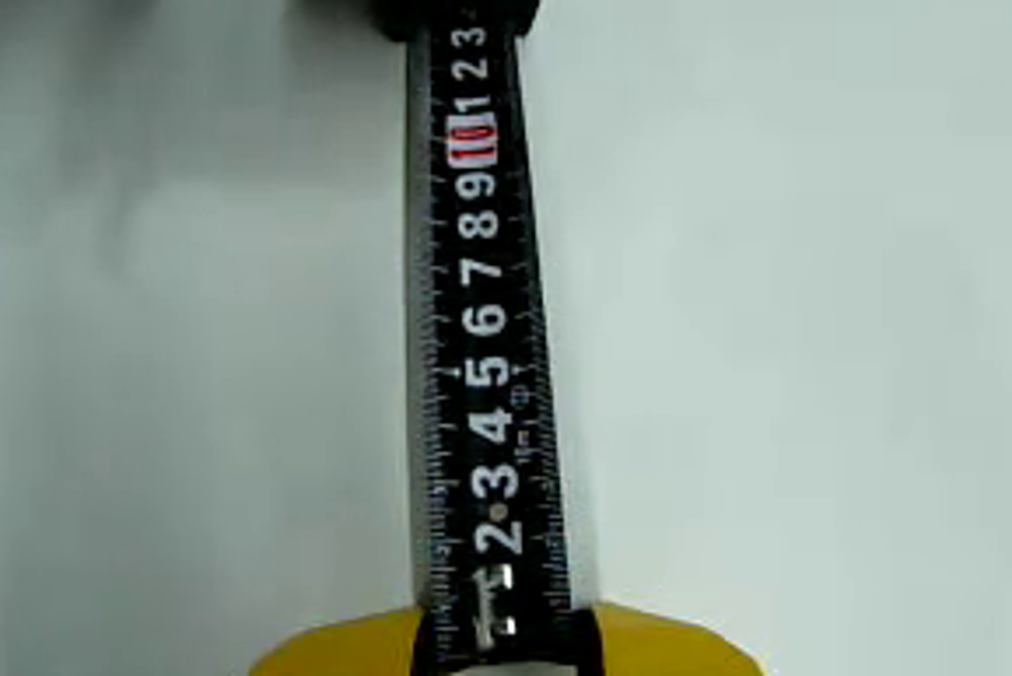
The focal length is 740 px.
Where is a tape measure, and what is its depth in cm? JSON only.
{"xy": [495, 558], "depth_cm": 10.9}
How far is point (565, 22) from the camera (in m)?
0.181
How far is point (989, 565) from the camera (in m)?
0.122
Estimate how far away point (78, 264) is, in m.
0.156
